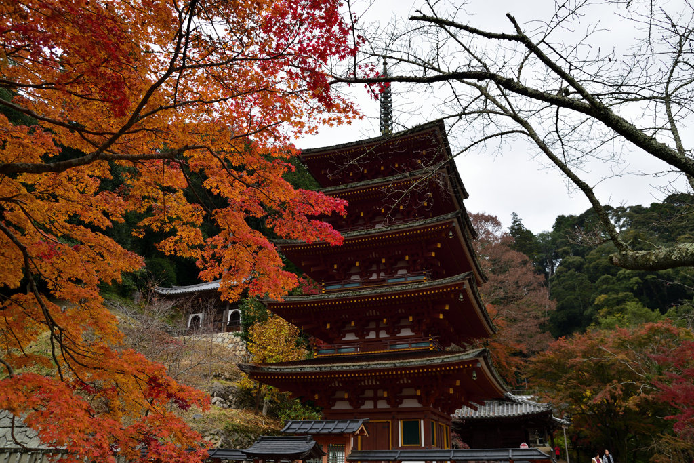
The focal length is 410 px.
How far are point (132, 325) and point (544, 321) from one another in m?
27.2

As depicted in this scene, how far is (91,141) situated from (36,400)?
3.35 m

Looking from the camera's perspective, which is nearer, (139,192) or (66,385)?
(66,385)

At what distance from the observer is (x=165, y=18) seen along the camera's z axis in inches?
198

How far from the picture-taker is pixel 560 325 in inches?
1464

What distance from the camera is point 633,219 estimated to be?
37406mm

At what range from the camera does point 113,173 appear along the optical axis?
79.4 feet

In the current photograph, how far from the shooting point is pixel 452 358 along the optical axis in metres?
9.49

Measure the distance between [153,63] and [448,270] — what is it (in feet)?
36.5

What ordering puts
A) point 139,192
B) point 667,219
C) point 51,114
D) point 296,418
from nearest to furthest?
point 667,219
point 51,114
point 139,192
point 296,418

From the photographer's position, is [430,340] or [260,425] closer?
[430,340]

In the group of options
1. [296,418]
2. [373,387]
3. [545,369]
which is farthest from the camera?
[545,369]

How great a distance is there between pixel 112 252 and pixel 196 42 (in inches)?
152

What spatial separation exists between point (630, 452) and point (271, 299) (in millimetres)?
18296

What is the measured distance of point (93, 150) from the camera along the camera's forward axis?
22.6 ft

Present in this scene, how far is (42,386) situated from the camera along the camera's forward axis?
4789mm

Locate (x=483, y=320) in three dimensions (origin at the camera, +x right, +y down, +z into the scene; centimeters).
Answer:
(423, 277, 1286)

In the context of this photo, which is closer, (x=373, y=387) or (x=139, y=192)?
(x=139, y=192)

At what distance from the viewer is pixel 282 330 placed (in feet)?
64.5

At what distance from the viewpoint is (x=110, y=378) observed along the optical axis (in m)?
5.94

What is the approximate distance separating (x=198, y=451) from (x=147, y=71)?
5.44 metres

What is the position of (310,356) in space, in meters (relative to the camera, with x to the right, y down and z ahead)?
(-1.73, 5.88, 19.47)

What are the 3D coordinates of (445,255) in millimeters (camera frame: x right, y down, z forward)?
(3085, 763, 12977)
